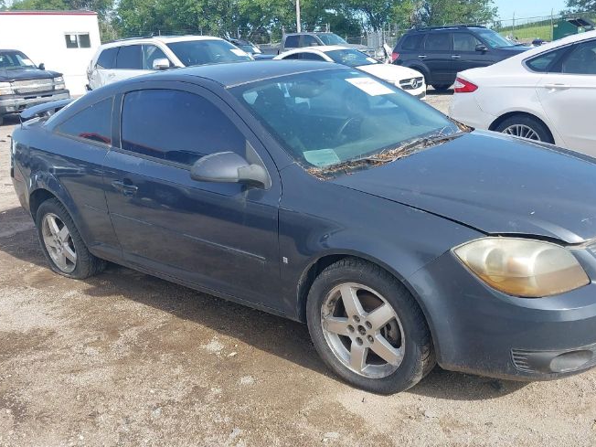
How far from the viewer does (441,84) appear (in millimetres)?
16535

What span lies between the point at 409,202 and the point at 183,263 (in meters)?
1.62

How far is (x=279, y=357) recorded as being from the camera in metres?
3.70

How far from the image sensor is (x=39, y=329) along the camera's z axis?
435cm

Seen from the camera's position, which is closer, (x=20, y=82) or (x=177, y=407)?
(x=177, y=407)

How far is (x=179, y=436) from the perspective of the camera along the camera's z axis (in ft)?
10.0

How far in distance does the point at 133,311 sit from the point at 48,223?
1.26 m

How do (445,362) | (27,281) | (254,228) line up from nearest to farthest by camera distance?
(445,362) → (254,228) → (27,281)

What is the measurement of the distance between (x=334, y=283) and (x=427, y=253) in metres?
0.54

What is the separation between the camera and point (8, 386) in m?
3.65

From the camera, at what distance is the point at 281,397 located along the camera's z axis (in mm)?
3303

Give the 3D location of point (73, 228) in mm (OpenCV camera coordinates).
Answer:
(-1678, 35, 4915)

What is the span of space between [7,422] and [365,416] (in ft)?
5.87

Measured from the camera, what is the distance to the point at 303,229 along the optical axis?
3.28m

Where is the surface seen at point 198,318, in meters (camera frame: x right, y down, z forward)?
(-0.65, 0.63, 4.30)

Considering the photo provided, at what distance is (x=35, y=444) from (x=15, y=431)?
18 cm

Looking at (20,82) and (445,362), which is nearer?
(445,362)

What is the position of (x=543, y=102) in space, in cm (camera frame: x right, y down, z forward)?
(250, -123, 658)

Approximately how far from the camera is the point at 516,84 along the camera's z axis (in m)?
6.80

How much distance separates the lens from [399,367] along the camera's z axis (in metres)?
3.09

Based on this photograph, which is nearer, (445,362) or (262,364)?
(445,362)

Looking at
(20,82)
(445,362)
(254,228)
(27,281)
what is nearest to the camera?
(445,362)

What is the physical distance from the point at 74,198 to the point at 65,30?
27.6 m
